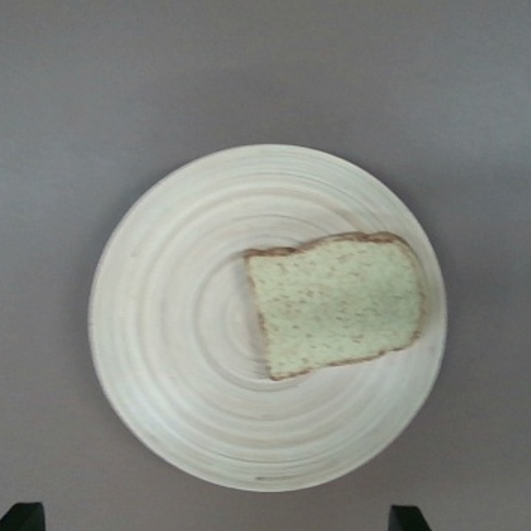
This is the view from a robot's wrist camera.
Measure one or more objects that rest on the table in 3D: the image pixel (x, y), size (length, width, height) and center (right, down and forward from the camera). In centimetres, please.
- white round plate: [174, 333], [29.7, 29.7, 3.8], [0.2, 5.2, 51.3] cm

